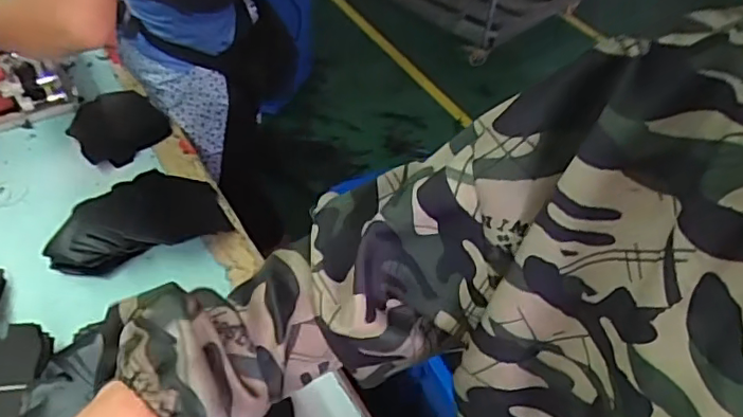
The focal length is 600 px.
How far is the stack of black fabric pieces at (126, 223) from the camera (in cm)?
81.2
